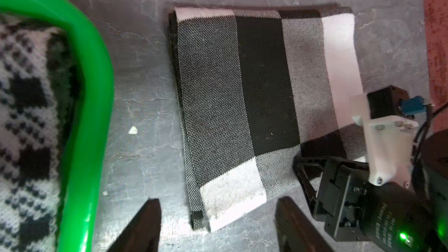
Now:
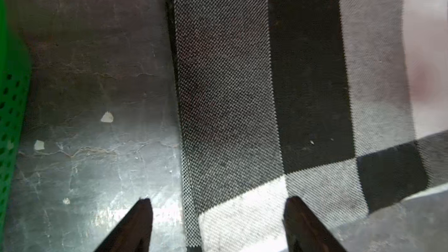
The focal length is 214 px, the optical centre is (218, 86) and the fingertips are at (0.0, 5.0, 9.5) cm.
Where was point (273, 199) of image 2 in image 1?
[248, 173]
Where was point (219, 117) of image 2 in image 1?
[209, 119]
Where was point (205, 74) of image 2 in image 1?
[200, 90]
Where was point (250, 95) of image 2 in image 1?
[229, 104]
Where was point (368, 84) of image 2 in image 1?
[305, 94]
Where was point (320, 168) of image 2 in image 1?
[278, 151]
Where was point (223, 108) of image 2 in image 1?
[212, 113]
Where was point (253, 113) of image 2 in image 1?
[232, 116]
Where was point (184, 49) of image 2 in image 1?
[185, 75]
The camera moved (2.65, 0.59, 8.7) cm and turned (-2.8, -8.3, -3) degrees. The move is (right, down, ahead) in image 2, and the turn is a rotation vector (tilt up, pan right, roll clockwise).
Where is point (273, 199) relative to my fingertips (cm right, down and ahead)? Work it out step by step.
Match in image 1: (248, 173)
Lens distortion: small
With the camera's turn undone = (248, 173) rotated by (2.8, 8.3, 3) degrees = (275, 166)
Disparity in y = 166 − 199 = -33 px
Pixels from centre = 166 − 86 = 80 px
Depth = (focal length × move down − pixels from centre × move ahead) ÷ disparity = (214 × 0.59 − 80 × 8.7) ÷ (-33) = (126.26 − 696) ÷ (-33) = -569.74 ÷ (-33) = 17.3 cm
Right of the camera ≈ 4.4 cm
Down from the camera ≈ 8.5 cm
Offset = (right, down, depth) − fingertips = (4.4, 8.5, 17.3) − (0.0, 5.0, 9.5) = (4.4, 3.5, 7.8) cm
If I closed now, would that point be between the fingertips? no
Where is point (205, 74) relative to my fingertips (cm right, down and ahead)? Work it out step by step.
Match in image 1: (200, 90)
Lens distortion: small
With the camera's turn undone = (200, 90) rotated by (2.8, 8.3, 3) degrees = (231, 79)
Disparity in x = 231 − 205 = 26 px
Pixels from centre = 231 − 218 = 13 px
Depth = (focal length × move right − pixels from centre × move ahead) ÷ disparity = (214 × 2.65 − 13 × 8.7) ÷ 26 = (567.1 − 113.1) ÷ 26 = 454 ÷ 26 = 17.5 cm
Right of the camera = (x − centre x) × depth ÷ focal length = (205 − 218) × 17.5 ÷ 214 = -1.1 cm
Down from the camera = (y − centre y) × depth ÷ focal length = (74 − 86) × 17.5 ÷ 214 = -1.0 cm
Offset = (right, down, depth) − fingertips = (-1.1, -1.0, 17.5) − (0.0, 5.0, 9.5) = (-1.1, -6.0, 8.0) cm
If I closed now, would that point be between the fingertips? no
